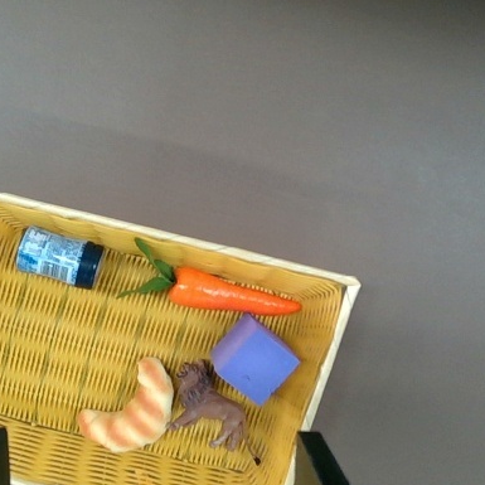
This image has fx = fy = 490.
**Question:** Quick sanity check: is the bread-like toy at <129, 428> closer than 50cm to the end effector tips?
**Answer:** Yes

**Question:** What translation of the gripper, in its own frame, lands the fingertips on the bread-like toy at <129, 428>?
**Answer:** Left: 5.0cm, down: 15.6cm, forward: 34.0cm

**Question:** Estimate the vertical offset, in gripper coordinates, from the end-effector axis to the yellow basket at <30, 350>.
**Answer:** Down: 7.9cm

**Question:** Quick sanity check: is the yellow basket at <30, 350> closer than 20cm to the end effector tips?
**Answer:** No

